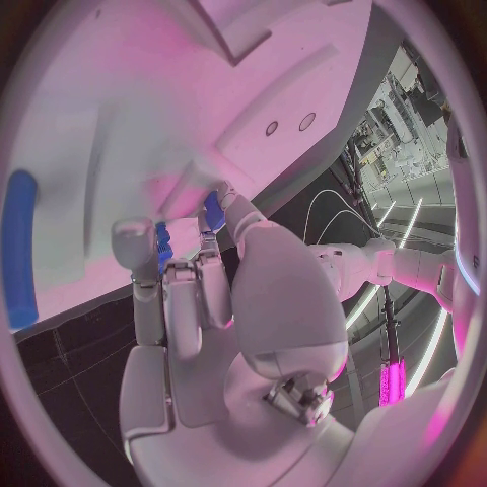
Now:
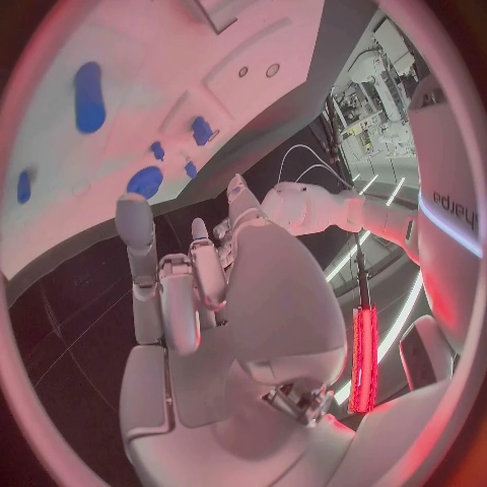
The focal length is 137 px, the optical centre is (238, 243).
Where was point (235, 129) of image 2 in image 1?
[257, 191]
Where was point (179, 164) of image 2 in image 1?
[192, 235]
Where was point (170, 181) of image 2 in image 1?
[184, 249]
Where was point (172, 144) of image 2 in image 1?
[182, 220]
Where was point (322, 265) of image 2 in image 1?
[345, 309]
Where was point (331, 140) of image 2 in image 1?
[353, 180]
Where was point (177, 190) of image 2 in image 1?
[192, 253]
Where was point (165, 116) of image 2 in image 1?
[167, 195]
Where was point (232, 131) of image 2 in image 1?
[254, 193]
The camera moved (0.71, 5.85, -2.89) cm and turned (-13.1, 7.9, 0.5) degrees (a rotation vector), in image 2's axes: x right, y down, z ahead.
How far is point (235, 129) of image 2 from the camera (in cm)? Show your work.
Match in image 1: (257, 191)
Lens distortion: too large to triangulate
Depth ≈ 23.3 cm
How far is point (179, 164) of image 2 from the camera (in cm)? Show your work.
Match in image 1: (192, 235)
Lens distortion: too large to triangulate
Depth ≈ 22.0 cm
